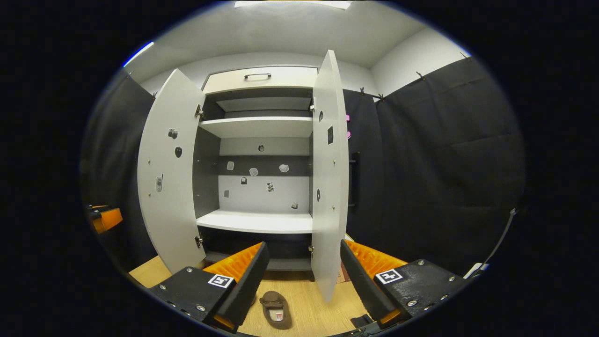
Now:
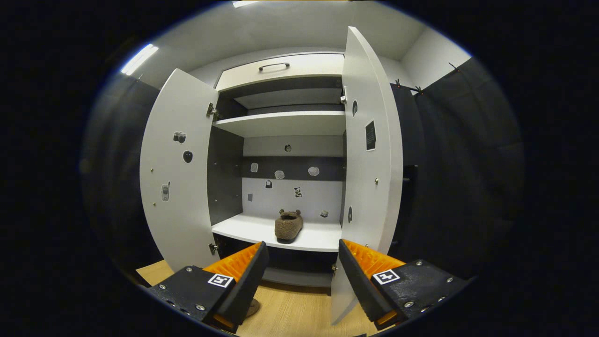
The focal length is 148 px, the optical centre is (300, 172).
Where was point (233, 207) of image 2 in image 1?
[211, 203]
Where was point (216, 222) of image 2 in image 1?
[199, 215]
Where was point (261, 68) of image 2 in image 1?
[246, 76]
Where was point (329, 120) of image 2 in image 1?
[299, 124]
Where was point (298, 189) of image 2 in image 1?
[271, 185]
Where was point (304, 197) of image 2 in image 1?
[276, 192]
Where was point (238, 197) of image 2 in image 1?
[215, 194]
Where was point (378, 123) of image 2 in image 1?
[335, 129]
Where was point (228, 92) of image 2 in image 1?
[213, 96]
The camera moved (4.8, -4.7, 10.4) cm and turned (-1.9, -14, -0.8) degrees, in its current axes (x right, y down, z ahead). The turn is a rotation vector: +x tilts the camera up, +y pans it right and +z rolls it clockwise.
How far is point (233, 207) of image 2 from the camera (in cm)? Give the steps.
In image 1: (211, 203)
Lens distortion: too large to triangulate
Depth by eye ≈ 70.6 cm
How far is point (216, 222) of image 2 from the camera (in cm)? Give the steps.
In image 1: (199, 215)
Lens distortion: too large to triangulate
Depth by eye ≈ 56.3 cm
